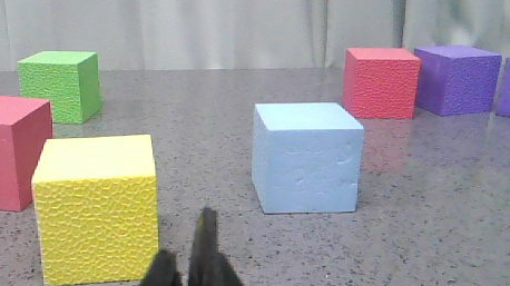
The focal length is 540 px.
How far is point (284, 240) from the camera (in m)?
0.33
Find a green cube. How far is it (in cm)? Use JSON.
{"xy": [62, 77], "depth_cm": 52.5}
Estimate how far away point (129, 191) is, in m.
0.27
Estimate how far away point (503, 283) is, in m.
0.28
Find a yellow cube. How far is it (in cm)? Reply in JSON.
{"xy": [95, 185], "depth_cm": 26.6}
